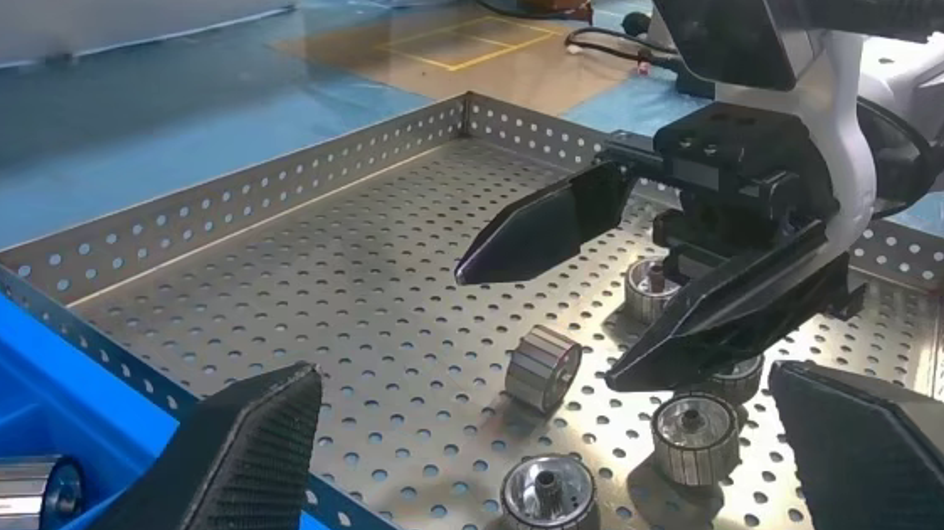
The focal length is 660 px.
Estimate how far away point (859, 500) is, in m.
0.08
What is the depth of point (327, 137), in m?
0.56
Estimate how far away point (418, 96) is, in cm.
66.8
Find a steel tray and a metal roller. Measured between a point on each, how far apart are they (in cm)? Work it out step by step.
Steel tray: pixel (313, 254), depth ≈ 40.2 cm
Metal roller: pixel (549, 492), depth ≈ 23.9 cm
Gap in the image plane ≈ 16.4 cm
Depth gap = 40.2 - 23.9 = 16.3 cm
Straight-line distance = √(gap in the image plane² + depth gap²) = √(16.4² + 16.3²) = 23.1 cm
